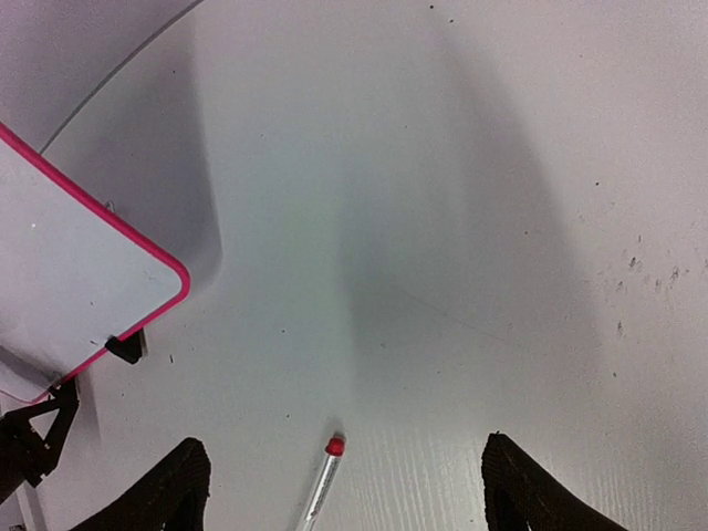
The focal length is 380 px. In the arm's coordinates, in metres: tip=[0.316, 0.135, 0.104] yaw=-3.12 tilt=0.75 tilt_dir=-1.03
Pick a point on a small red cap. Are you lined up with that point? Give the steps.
Small red cap: pixel (335, 448)
Where the gripper would land if lowered vertically: (438, 392)
Error right in the image ≈ -0.060 m
Error up in the image ≈ -0.037 m
Image right, in the arm's axes = (cos(yaw), sin(yaw)) = (cos(-3.12), sin(-3.12)) = (-1.000, -0.022)
Image up, in the arm's axes = (-sin(yaw), cos(yaw)) = (0.022, -1.000)
Move = error right × image right + error up × image up = -0.060 × (-1.000, -0.022) + (-0.037) × (0.022, -1.000) = (0.059, 0.038) m
Target = tip + move = (0.316, 0.135) + (0.059, 0.038) = (0.375, 0.173) m
Length of the move = √(0.059² + 0.038²) = 0.070 m
Lined up (within 0.02 m)? 0.070 ≥ 0.02, so no
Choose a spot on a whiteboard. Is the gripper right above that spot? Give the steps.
Whiteboard: pixel (84, 281)
Where the gripper would land if lowered vertically: (438, 392)
Error right in the image ≈ -0.215 m
Error up in the image ≈ 0.062 m
Image right, in the arm's axes = (cos(yaw), sin(yaw)) = (cos(-3.12), sin(-3.12)) = (-1.000, -0.022)
Image up, in the arm's axes = (-sin(yaw), cos(yaw)) = (0.022, -1.000)
Move = error right × image right + error up × image up = -0.215 × (-1.000, -0.022) + 0.062 × (0.022, -1.000) = (0.216, -0.057) m
Target = tip + move = (0.316, 0.135) + (0.216, -0.057) = (0.532, 0.078) m
Length of the move = √(0.216² + (-0.057)²) = 0.223 m
Lined up (within 0.02 m)? 0.223 ≥ 0.02, so no
